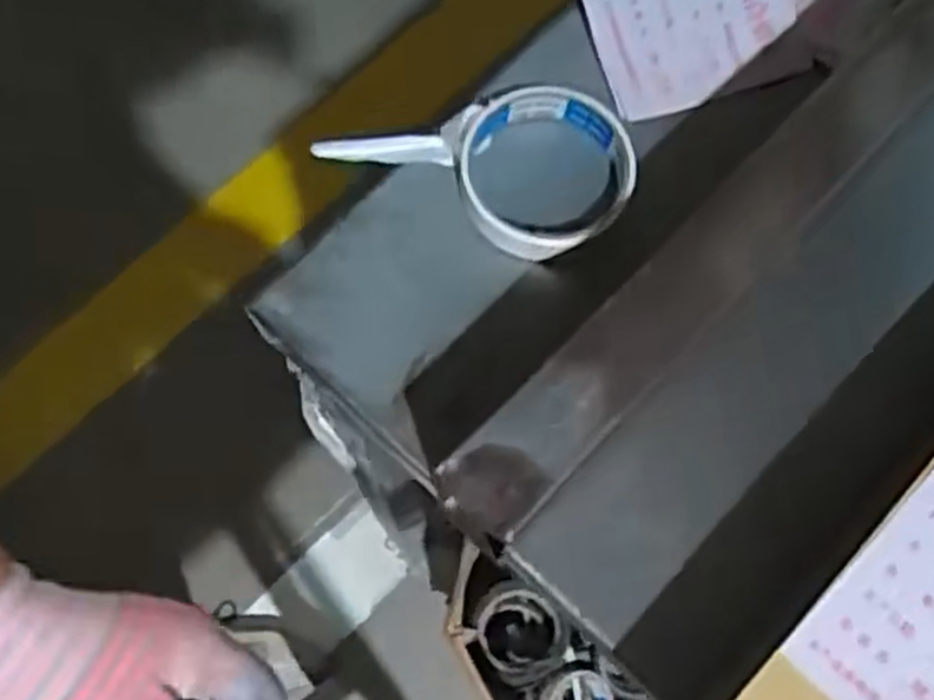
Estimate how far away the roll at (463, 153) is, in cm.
45.8
